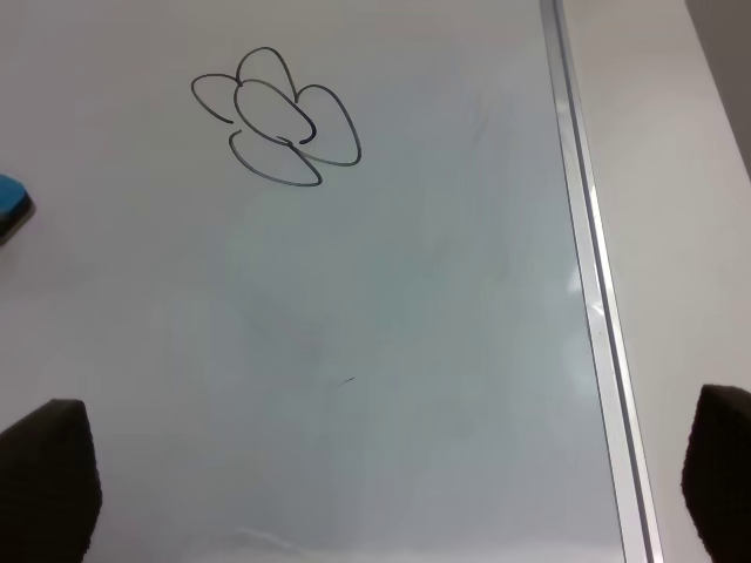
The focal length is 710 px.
* **the eraser near x=17, y=205 distance along gripper axis:** 36 cm
* **required lateral move for the eraser near x=17, y=205:** Left
* **the whiteboard near x=337, y=370 left/right of gripper:** Left
